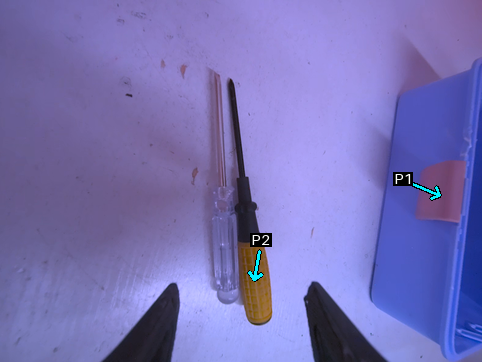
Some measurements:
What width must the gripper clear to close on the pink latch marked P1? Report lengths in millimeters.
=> ~39 mm
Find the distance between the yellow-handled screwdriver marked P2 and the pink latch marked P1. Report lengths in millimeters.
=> ~173 mm
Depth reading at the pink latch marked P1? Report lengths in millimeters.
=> ~175 mm
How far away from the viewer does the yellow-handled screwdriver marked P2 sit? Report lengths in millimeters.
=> ~140 mm
